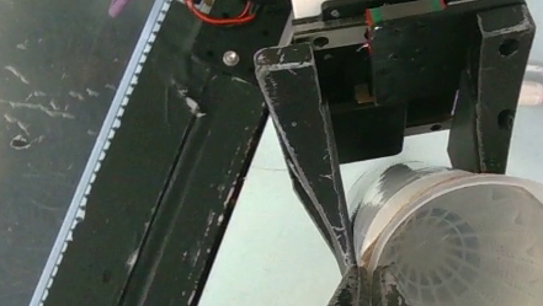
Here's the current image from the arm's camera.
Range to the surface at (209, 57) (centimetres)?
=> 53.6 cm.
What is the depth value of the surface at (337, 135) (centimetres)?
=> 25.3 cm.
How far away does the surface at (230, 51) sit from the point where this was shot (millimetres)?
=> 535 mm.
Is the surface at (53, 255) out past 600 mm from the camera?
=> No.
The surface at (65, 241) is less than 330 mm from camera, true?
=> No.
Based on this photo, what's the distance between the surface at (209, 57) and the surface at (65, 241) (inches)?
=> 8.4 in.
